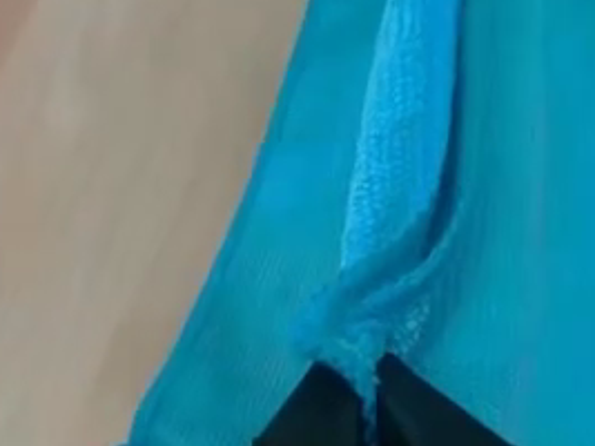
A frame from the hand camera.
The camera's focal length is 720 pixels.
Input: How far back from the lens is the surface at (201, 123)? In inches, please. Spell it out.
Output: Ten inches
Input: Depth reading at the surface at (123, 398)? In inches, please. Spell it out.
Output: Nine inches
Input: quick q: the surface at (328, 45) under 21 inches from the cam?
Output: Yes
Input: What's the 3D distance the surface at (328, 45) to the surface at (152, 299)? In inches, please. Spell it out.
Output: Four inches
